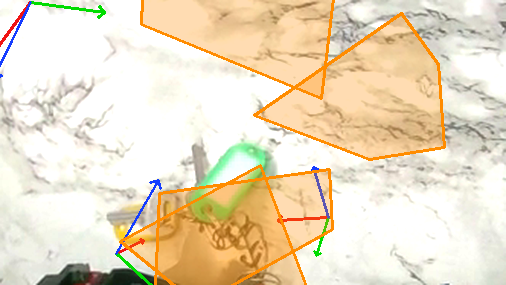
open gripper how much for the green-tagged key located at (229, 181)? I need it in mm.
23 mm

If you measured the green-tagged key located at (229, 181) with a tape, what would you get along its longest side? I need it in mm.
48 mm

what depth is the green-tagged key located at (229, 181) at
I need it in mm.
302 mm

